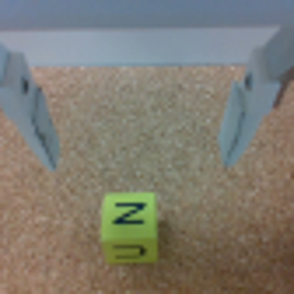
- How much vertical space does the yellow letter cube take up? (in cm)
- 3 cm
